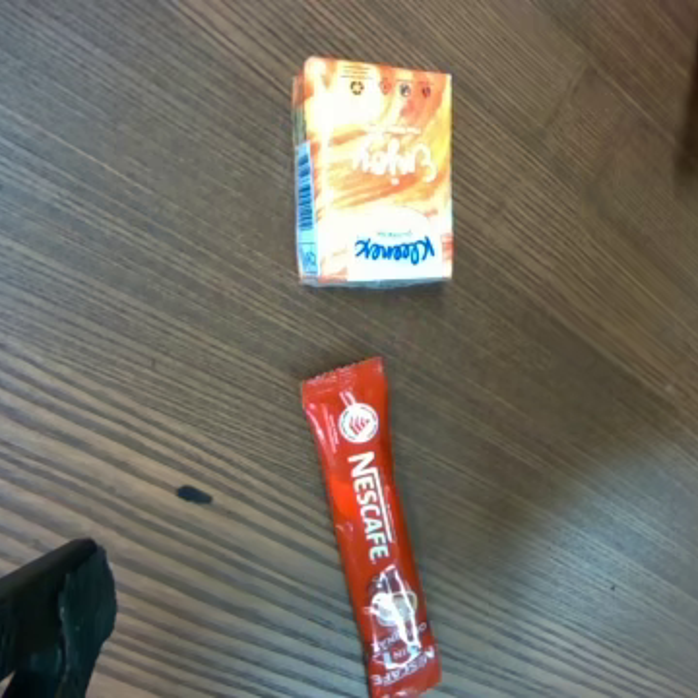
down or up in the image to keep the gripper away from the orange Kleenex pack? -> Down
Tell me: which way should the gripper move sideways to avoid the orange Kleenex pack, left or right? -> Right
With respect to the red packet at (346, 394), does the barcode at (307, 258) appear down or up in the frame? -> Up
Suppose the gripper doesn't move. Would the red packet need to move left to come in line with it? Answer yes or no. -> No
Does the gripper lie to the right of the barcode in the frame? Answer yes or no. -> Yes
